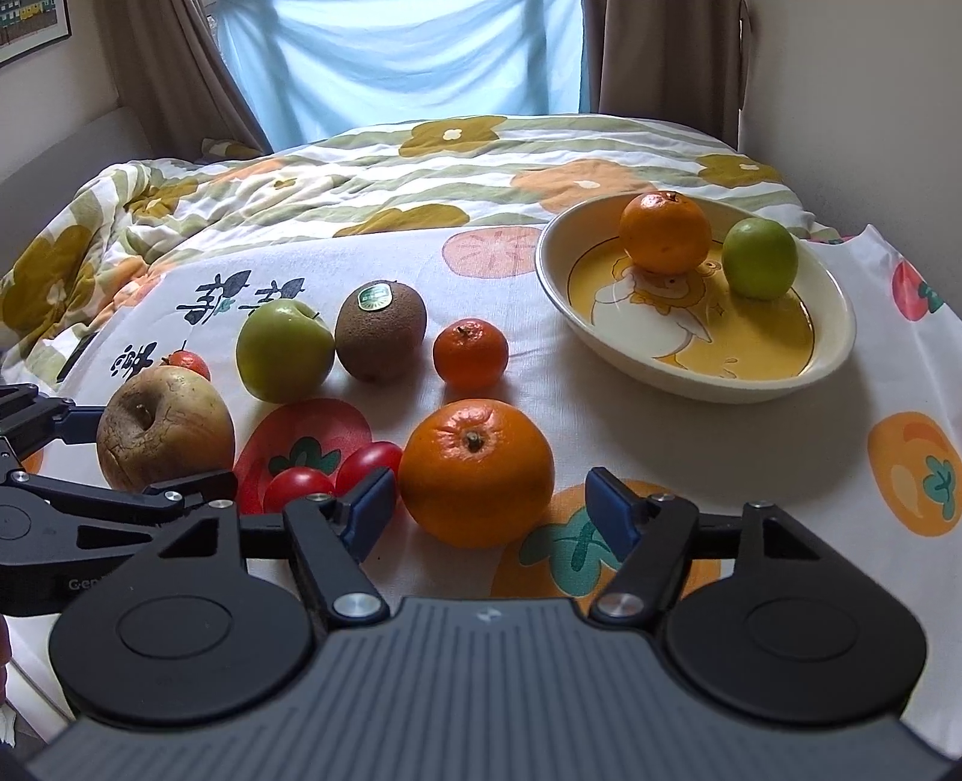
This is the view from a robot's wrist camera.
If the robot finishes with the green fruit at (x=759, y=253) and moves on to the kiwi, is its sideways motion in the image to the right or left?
left
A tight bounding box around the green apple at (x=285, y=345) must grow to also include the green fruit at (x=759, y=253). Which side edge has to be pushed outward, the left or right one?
right
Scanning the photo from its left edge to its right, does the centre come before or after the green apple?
after
